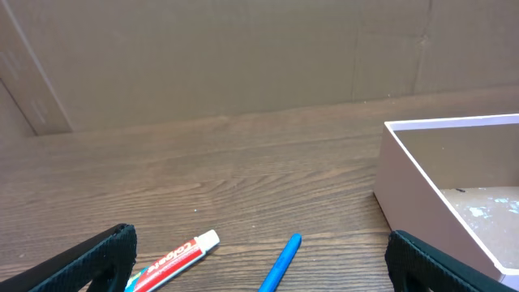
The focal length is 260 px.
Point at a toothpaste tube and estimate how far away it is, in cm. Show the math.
Pixel: (154, 276)
Edges: (165, 254), (178, 273)
Apparent size = sqrt((178 - 165)**2 + (273 - 254)**2) = 23 px
Real size ~ 2.3 cm
Distance from the camera = focal length * real size / apparent size = 260 * 2.3 / 23 = 26.0 cm
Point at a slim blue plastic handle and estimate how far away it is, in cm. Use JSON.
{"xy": [278, 270], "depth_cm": 25.2}
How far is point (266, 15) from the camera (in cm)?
51.1
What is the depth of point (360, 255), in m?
0.272
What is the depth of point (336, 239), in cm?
29.2
